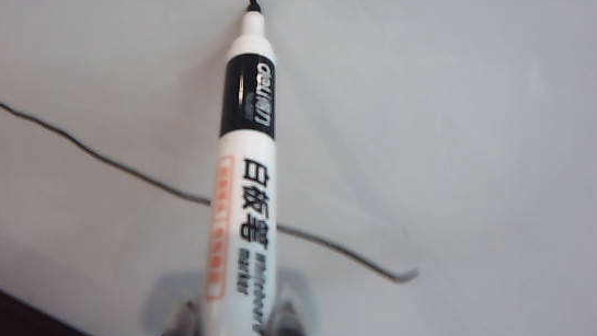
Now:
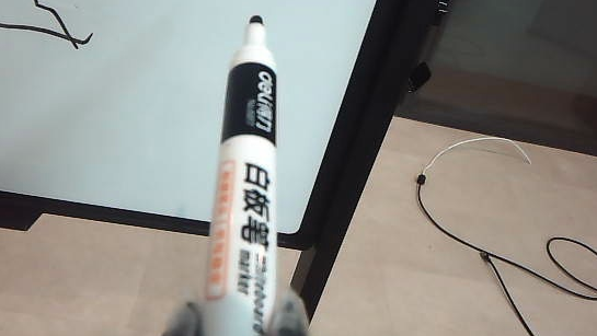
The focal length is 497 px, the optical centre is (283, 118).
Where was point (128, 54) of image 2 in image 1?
[471, 314]
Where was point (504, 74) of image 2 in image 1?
out of view
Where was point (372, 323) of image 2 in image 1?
out of view
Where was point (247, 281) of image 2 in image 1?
moved
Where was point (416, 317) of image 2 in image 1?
out of view
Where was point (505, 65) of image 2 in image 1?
out of view
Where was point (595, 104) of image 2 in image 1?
out of view
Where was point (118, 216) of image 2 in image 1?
out of view
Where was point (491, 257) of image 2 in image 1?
out of view
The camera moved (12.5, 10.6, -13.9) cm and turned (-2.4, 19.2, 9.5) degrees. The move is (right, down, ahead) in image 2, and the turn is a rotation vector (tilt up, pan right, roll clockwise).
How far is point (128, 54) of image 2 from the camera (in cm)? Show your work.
In image 1: (471, 314)
Lens distortion: small
Without the rotation = (471, 314) rotated by (2.4, -19.2, -9.5) degrees = (321, 260)
Parallax in y = 260 − 54 = 206 px
Pixels from centre = 260 − 118 = 142 px
Depth = (focal length × move down − pixels from centre × move ahead) ÷ parallax = (497 × 10.6 − 142 × (-13.9)) ÷ 206 = (5268.2 − (-1973.8)) ÷ 206 = 7242 ÷ 206 = 35.2 cm
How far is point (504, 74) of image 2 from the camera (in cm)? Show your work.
In image 1: out of view, so can't triangulate
Depth by eye ≈ 216.4 cm
